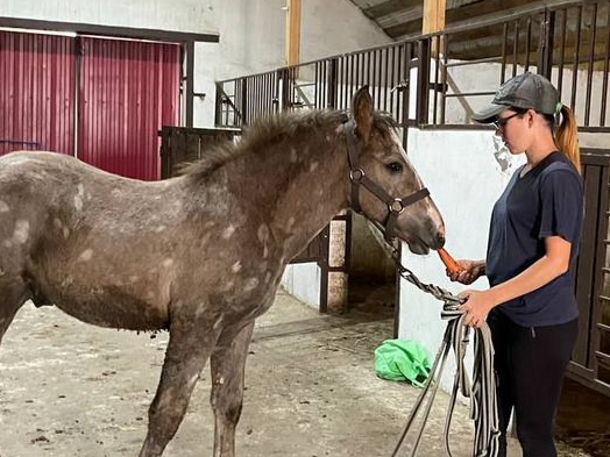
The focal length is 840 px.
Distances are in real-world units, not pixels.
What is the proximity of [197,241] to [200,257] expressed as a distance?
51mm

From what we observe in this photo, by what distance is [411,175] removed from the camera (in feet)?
8.11

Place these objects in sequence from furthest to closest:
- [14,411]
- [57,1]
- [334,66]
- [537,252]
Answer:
1. [57,1]
2. [334,66]
3. [14,411]
4. [537,252]

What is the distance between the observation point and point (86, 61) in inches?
394

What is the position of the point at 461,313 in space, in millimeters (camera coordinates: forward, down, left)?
(2136, 220, -406)

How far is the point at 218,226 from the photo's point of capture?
2.51 m

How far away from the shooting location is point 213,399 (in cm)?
278

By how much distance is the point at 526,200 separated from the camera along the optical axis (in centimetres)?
218

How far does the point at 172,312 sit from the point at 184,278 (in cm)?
11

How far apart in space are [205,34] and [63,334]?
5.70 metres

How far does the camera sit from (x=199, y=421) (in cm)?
382

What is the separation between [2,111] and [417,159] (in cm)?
645

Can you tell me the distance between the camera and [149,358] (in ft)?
15.9

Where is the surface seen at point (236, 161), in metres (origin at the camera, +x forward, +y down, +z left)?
(2.61, -0.21, 0.21)

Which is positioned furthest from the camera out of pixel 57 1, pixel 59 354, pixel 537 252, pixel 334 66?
pixel 57 1

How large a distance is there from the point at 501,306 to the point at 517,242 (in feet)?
0.62

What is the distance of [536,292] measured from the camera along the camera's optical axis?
2.17 meters

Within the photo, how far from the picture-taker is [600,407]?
424 centimetres

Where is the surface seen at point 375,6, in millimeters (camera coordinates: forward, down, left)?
(10198, -2716, -867)

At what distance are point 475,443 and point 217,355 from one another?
876mm

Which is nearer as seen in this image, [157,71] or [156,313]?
[156,313]

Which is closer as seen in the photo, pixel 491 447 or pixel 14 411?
pixel 491 447

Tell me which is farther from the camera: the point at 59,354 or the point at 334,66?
the point at 334,66
